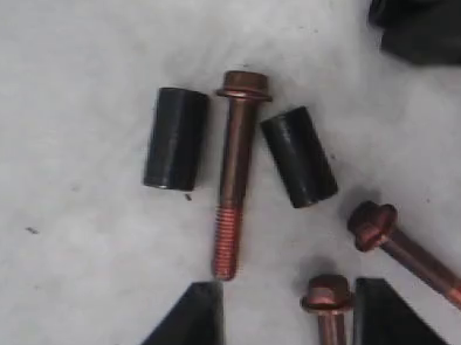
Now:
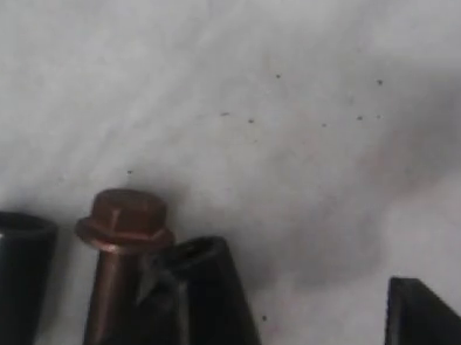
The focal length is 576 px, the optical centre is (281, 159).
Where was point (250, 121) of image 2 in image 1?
[316, 31]
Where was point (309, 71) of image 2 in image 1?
out of view
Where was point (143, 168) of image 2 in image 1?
[253, 64]
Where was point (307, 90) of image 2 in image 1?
[350, 11]
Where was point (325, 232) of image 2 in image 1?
[371, 103]
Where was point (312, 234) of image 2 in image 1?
[363, 105]
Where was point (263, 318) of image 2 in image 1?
[332, 157]
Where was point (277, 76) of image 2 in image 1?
[331, 2]
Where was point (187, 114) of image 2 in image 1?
[277, 28]
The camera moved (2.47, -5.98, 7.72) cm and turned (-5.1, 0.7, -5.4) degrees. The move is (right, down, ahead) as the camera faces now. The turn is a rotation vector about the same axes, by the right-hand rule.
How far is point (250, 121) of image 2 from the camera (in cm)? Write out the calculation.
Same point in image 1: (316, 31)
Lens distortion: small
Without the rotation = (316, 31) rotated by (5.1, -0.7, 5.4) degrees = (324, -20)
Parallax in y = -20 - 121 = -141 px
Pixels from centre = -20 - 159 = -179 px
Depth = (focal length * move down - pixels from centre * move ahead) / parallax = (576 * (-5.98) - (-179) * 7.72) / (-141) = (-3444.48 - (-1381.88)) / (-141) = -2062.6 / (-141) = 14.6 cm
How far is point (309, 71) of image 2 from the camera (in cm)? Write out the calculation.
Same point in image 1: out of view, so can't triangulate
Depth: about 15.0 cm
